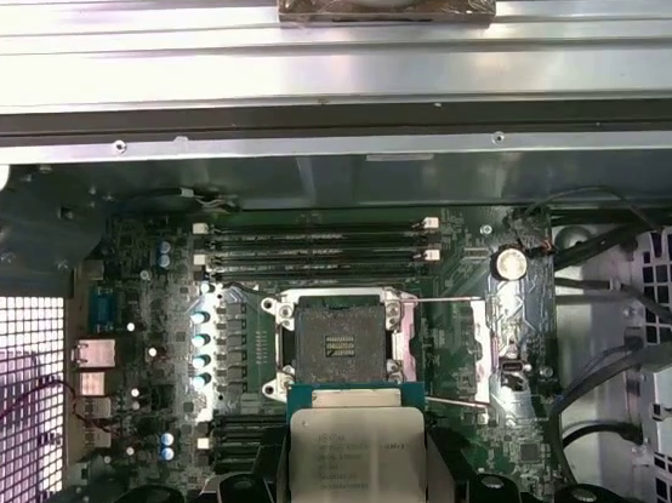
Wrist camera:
I need to know: is the cpu at (358,469) nearer the camera than the point at (405,97) is? Reply YES or NO.
YES

Would you say the point at (260,189) or the point at (110,53) is farther from the camera?
the point at (110,53)

Who's farther from the camera here, the point at (5,419) or the point at (658,307)?
the point at (658,307)

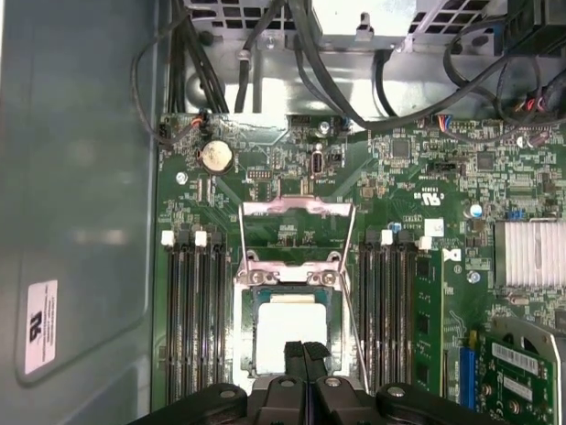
I need to know: is the point at (52,235) nearer the camera than the cpu cover at (298,207) is? Reply YES or NO.
YES

Who's farther from the camera here, the point at (24,226) or the point at (218,81)?
the point at (218,81)

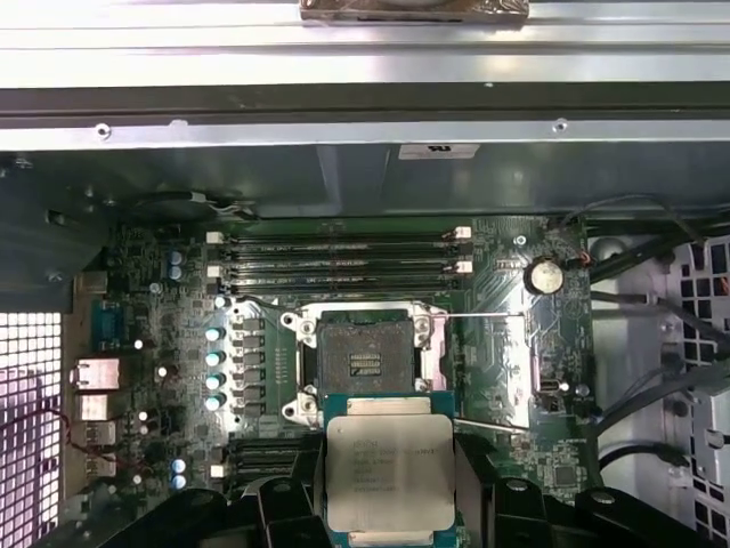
I need to know: is the cpu at (390,481) nearer the camera than the board at (161,344) is? Reply YES or NO.
YES

Who's farther from the camera here, the point at (113,202) or the point at (528,285)?
the point at (528,285)

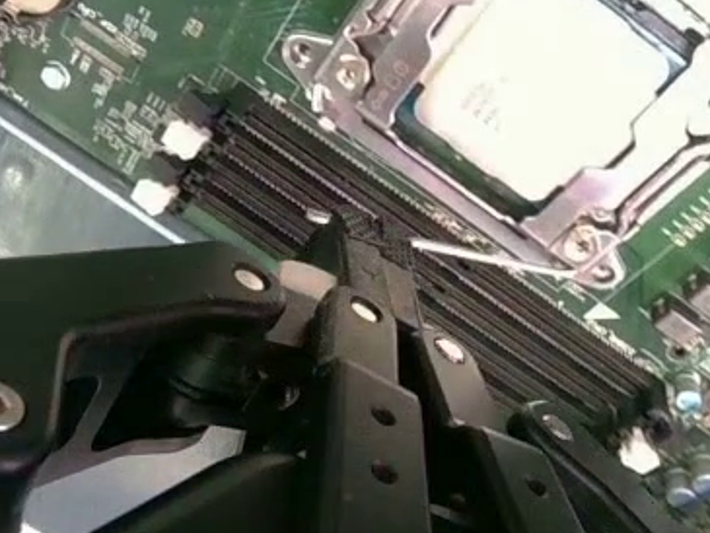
I need to know: is the pale silver square cpu at (553,76) nearer the camera than the point at (12,137) is? Reply YES or NO.
YES

Who's farther from the camera here, the point at (382,226) or the point at (71,228)?
the point at (71,228)

